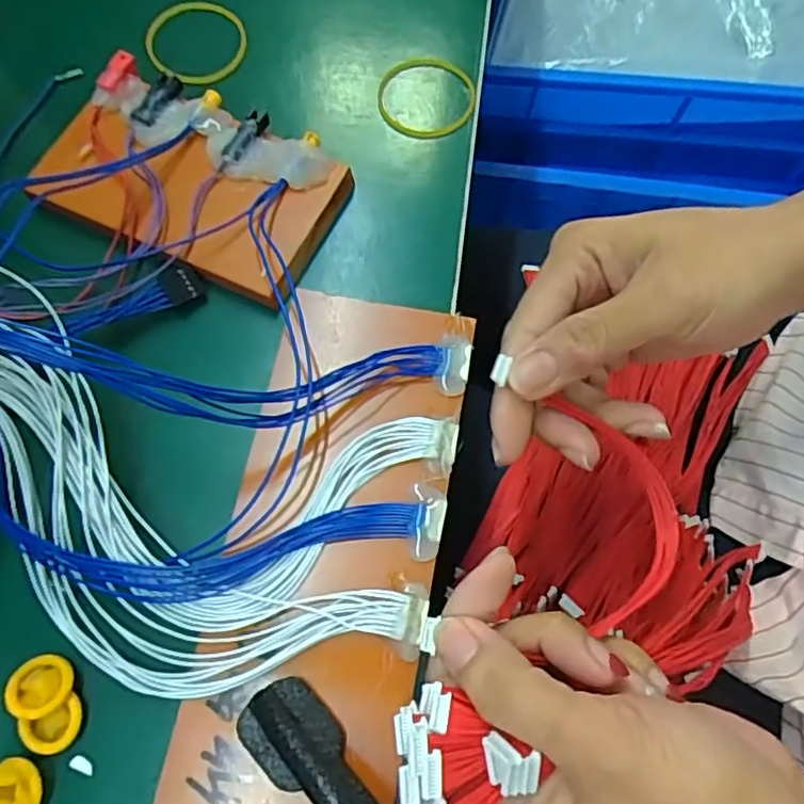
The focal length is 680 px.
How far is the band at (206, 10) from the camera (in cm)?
32.4
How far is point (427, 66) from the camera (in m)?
0.312
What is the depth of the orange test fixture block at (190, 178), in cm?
28.4
